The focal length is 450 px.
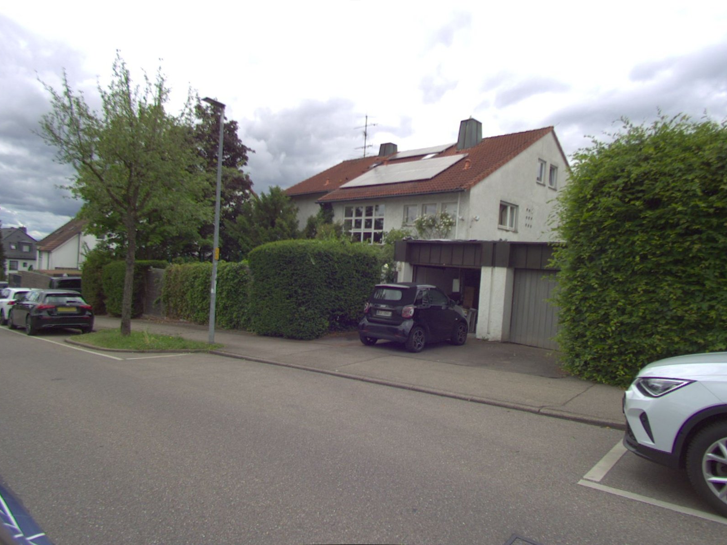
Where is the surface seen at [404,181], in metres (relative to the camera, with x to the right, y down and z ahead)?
(1.92, -4.14, 21.19)

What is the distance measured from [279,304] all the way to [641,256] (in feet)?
28.5

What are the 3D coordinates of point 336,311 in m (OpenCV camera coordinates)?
(-0.79, 1.09, 12.93)

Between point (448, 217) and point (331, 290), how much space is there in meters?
7.92

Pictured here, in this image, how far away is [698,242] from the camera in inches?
257

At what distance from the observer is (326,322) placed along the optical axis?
41.5 ft

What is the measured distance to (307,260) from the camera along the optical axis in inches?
472

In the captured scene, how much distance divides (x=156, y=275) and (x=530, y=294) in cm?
1524

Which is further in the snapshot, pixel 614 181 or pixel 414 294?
pixel 414 294

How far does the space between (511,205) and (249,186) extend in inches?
679

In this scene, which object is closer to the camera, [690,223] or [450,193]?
[690,223]

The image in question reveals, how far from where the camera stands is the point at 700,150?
6.93 meters

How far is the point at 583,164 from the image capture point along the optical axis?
9.84 meters

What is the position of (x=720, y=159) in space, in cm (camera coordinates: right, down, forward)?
(514, -158, 659)

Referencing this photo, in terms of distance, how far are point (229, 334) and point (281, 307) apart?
298 centimetres

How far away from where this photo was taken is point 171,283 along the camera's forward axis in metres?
18.4

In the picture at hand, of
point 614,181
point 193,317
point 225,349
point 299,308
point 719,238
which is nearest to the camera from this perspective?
point 719,238

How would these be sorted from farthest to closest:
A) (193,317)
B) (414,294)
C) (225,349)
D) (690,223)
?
(193,317), (225,349), (414,294), (690,223)

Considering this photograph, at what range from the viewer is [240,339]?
13.4 metres

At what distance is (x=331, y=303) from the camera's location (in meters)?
12.7

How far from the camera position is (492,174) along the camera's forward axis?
18.7 metres

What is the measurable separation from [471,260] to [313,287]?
4.77 meters

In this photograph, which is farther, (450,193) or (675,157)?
(450,193)
